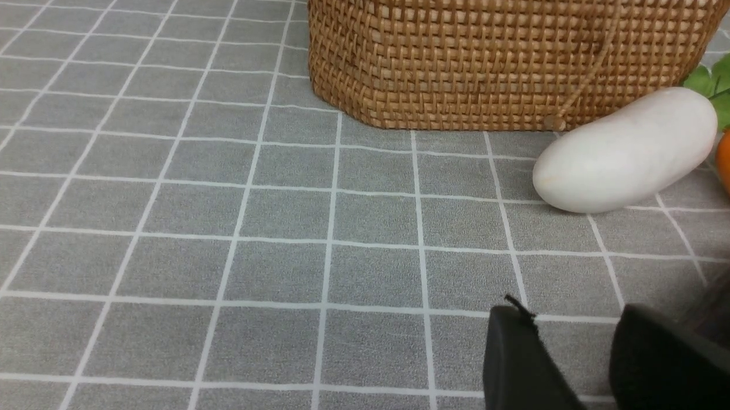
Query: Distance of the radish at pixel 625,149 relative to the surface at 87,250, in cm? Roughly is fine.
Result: approx 27 centimeters
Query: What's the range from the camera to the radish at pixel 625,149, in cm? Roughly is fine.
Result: It's about 27 centimeters away.
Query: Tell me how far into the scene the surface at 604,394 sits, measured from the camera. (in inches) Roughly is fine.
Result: It's 9 inches away.
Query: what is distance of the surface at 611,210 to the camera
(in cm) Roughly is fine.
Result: 30 centimeters.
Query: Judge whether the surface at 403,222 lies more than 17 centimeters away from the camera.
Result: Yes
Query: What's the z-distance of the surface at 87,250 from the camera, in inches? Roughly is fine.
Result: 10 inches from the camera.
